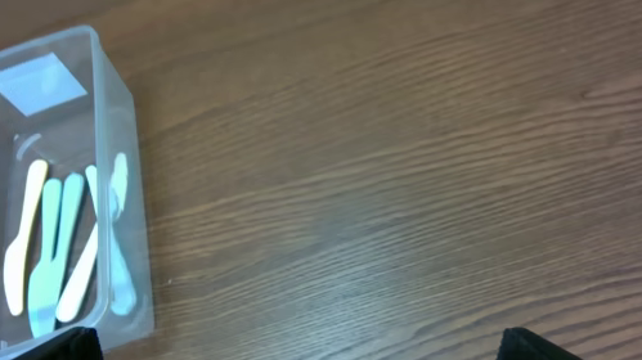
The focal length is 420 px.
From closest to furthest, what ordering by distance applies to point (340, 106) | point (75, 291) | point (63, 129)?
point (75, 291), point (340, 106), point (63, 129)

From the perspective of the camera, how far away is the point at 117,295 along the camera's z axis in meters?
0.306

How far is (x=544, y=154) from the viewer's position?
38.6cm

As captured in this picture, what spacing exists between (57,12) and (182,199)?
39.4cm

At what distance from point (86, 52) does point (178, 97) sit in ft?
0.343

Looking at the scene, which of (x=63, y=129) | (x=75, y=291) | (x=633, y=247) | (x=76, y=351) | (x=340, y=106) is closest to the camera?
(x=76, y=351)

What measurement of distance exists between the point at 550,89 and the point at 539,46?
5.6 centimetres

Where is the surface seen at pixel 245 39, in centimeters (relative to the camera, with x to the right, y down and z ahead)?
(-9.4, -17.4, 51.7)

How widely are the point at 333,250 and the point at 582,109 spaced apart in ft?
0.868

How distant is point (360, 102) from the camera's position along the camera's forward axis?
444 mm

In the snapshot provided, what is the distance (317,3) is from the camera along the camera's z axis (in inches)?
20.84

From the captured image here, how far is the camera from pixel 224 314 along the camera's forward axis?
0.352 meters

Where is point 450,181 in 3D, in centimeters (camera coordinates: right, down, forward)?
(11.6, 0.2, 38.5)

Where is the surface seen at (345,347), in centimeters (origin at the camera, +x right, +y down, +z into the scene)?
(1.9, 13.3, 32.7)

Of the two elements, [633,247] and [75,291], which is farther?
[75,291]

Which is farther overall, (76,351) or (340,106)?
(340,106)

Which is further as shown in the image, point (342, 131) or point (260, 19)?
point (260, 19)

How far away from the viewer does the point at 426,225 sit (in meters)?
0.368

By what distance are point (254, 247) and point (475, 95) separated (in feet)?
0.862

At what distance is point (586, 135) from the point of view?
39.0 centimetres

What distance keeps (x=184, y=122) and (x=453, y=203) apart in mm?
297

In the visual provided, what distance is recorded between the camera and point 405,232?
1.205 ft

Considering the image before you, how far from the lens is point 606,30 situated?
1.459 feet
